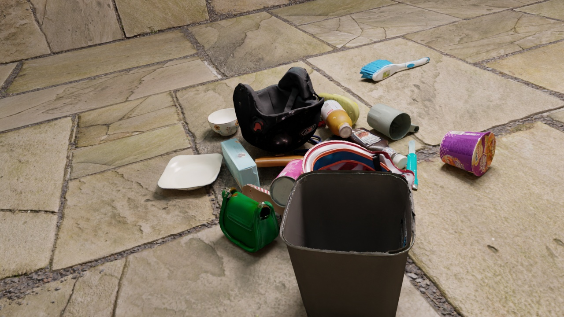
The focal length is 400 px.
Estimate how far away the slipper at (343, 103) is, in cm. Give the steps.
Opposite edges: (320, 93), (356, 122)
True size across the view: about 15.0 cm
Size in the image = sqrt((356 - 320)^2 + (122 - 93)^2) = 46 px
Depth = focal length * true size / size in the image = 400 * 15.0 / 46 = 130.4 cm
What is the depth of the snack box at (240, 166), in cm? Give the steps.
Opposite edges: (230, 138), (259, 186)
True size across the view: about 15.2 cm
Size in the image = sqrt((259 - 230)^2 + (186 - 138)^2) = 56 px
Depth = focal length * true size / size in the image = 400 * 15.2 / 56 = 108.6 cm
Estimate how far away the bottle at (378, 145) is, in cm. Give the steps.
Opposite edges: (352, 131), (407, 162)
True size across the view: about 17.3 cm
Size in the image = sqrt((407 - 352)^2 + (162 - 131)^2) = 63 px
Depth = focal length * true size / size in the image = 400 * 17.3 / 63 = 109.8 cm
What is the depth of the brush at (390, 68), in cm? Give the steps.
Opposite edges: (369, 79), (428, 57)
True size across the view: about 25.0 cm
Size in the image = sqrt((428 - 369)^2 + (79 - 57)^2) = 63 px
Depth = focal length * true size / size in the image = 400 * 25.0 / 63 = 158.7 cm
